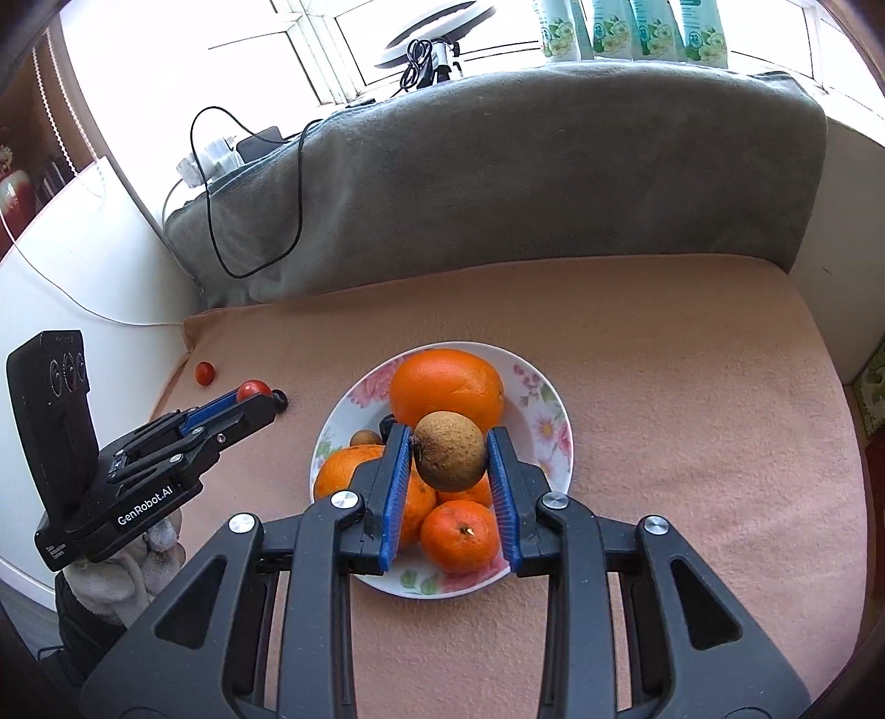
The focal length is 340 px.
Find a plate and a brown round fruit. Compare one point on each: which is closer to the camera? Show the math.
Plate: pixel (545, 410), depth ≈ 20.4 cm
Brown round fruit: pixel (448, 451), depth ≈ 10.9 cm
Depths: 10.9 < 20.4
Closer: brown round fruit
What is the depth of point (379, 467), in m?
0.09
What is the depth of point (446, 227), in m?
0.29
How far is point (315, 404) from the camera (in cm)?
30.8
